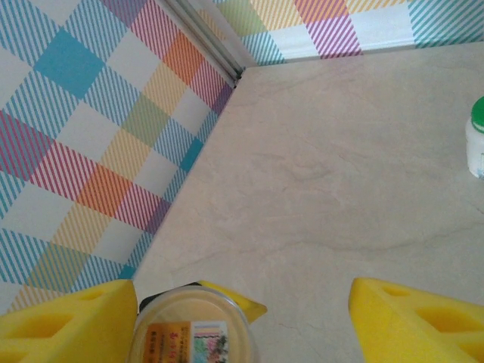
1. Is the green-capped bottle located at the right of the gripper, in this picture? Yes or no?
yes
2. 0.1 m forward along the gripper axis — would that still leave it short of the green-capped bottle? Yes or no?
yes
